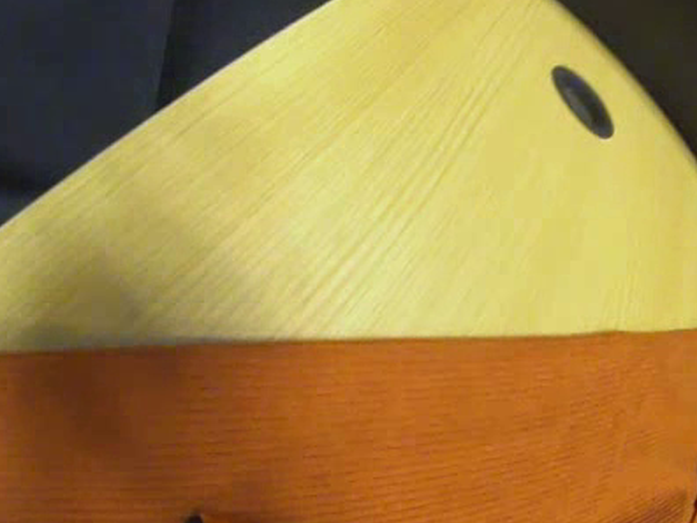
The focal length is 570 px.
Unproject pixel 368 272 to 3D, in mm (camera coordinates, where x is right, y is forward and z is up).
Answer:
(7, 192, -4)

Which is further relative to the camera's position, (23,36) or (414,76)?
(23,36)

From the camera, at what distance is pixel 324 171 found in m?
0.199

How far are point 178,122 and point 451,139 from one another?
0.120 metres

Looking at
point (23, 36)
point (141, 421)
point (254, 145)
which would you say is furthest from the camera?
point (23, 36)

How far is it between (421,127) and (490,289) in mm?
77

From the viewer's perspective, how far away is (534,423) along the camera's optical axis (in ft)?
0.680

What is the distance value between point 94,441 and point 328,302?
3.41 inches

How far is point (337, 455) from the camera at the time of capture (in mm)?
162

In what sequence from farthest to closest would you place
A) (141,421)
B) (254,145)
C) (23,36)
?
1. (23,36)
2. (254,145)
3. (141,421)

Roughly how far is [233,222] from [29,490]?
0.354ft

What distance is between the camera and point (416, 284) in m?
0.201

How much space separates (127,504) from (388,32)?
24.6 cm

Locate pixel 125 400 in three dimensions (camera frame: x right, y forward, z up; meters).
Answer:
(-0.057, 0.136, -0.042)

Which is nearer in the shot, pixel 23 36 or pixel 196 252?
pixel 196 252

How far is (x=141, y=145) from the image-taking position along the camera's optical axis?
0.168 metres

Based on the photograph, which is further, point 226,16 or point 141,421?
point 226,16

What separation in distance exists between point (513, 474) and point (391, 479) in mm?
58

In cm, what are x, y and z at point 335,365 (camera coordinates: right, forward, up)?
(-0.3, 17.2, -3.5)

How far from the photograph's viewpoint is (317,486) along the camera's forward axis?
15.5cm

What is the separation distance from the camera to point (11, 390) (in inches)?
4.75

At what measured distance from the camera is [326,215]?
0.630 ft

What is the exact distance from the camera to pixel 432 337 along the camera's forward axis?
197mm
